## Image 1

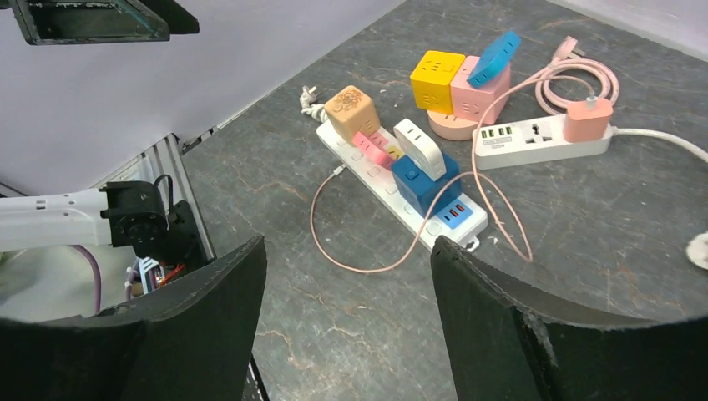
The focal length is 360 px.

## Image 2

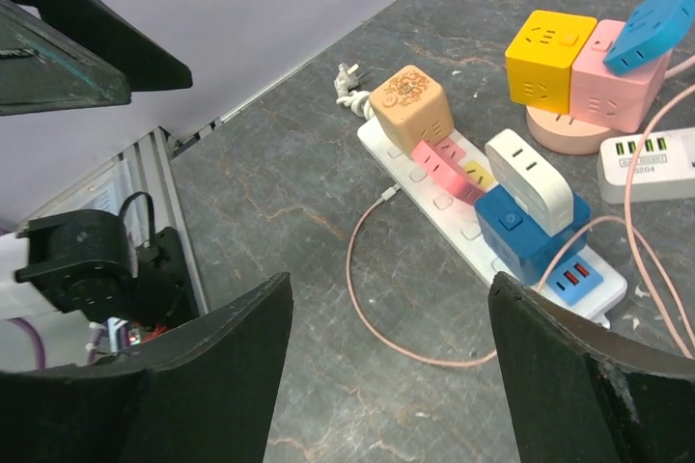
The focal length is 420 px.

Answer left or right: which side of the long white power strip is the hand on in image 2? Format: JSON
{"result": "left"}

